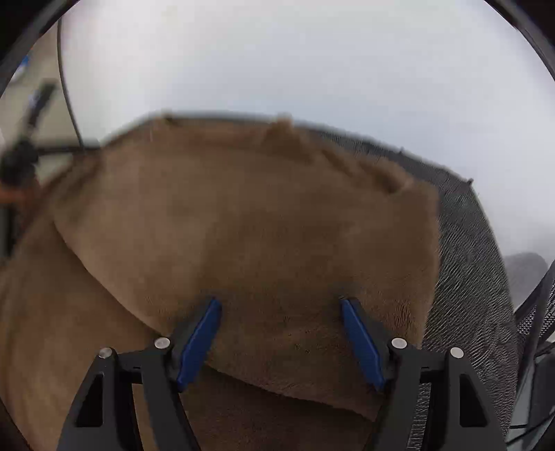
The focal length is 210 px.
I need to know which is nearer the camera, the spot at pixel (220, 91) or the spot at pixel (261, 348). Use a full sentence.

From the camera's viewpoint, the closer of the spot at pixel (220, 91) and the spot at pixel (261, 348) is the spot at pixel (261, 348).

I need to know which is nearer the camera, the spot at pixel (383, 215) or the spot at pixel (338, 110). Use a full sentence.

From the camera's viewpoint, the closer of the spot at pixel (383, 215) and the spot at pixel (338, 110) is the spot at pixel (383, 215).

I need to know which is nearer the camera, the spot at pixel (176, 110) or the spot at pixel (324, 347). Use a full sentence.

From the camera's viewpoint, the closer of the spot at pixel (176, 110) and the spot at pixel (324, 347) is the spot at pixel (324, 347).

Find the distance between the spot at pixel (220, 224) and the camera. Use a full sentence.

The camera's distance to the spot at pixel (220, 224) comes out to 5.9 inches.

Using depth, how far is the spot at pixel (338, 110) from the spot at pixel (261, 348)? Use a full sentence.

The spot at pixel (338, 110) and the spot at pixel (261, 348) sit about 14.4 inches from each other.

